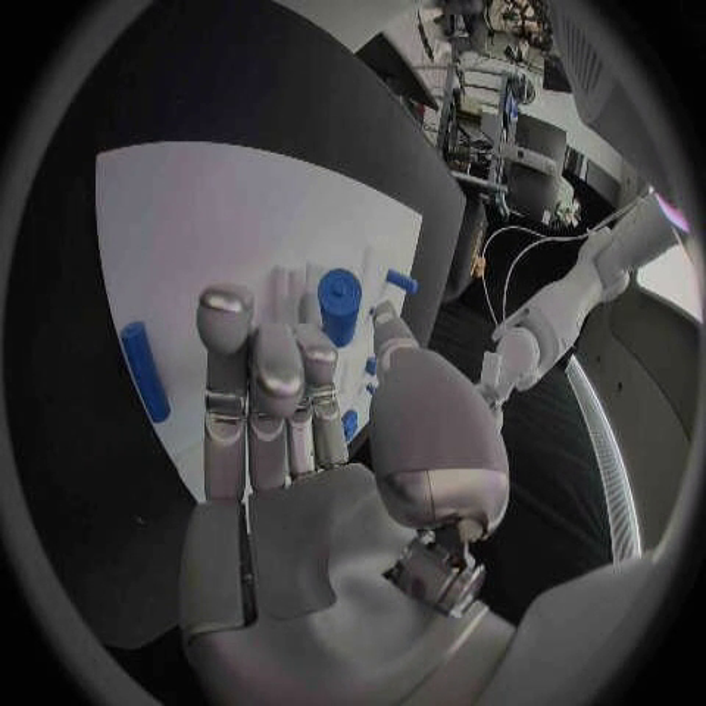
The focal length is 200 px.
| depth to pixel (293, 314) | 16.5 cm. |
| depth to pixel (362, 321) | 24.9 cm. |
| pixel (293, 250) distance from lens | 14.1 cm. |
